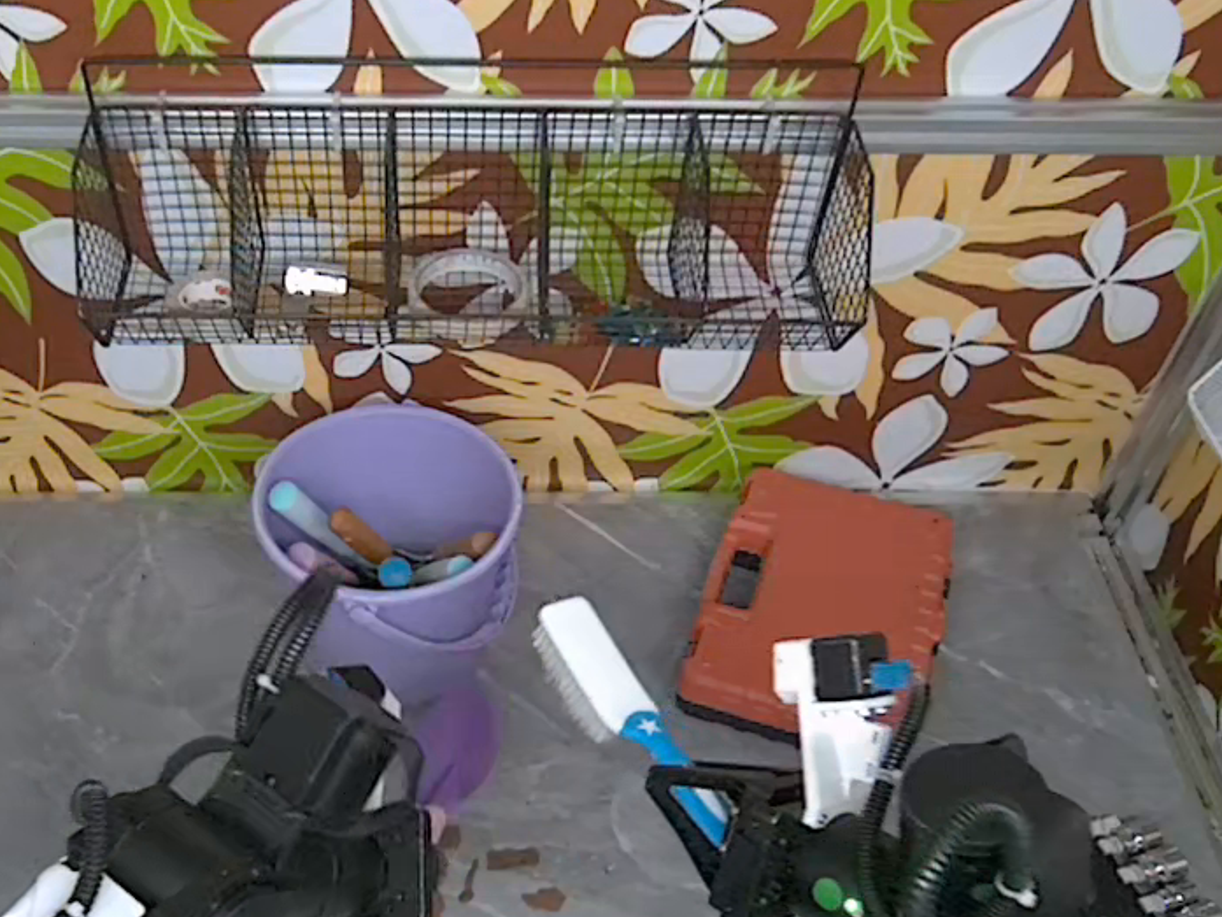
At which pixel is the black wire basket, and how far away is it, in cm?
(293, 200), 98.4 cm
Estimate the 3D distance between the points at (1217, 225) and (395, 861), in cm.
85.4
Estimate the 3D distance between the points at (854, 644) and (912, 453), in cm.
70.7
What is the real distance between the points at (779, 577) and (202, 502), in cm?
54.6
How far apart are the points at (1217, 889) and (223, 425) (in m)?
0.91
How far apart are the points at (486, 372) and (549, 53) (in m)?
0.30
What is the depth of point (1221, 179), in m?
1.00
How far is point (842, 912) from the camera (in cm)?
59.4
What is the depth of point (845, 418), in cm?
119.0
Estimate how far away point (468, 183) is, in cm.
97.5
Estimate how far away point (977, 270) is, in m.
1.06
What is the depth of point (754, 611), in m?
1.07
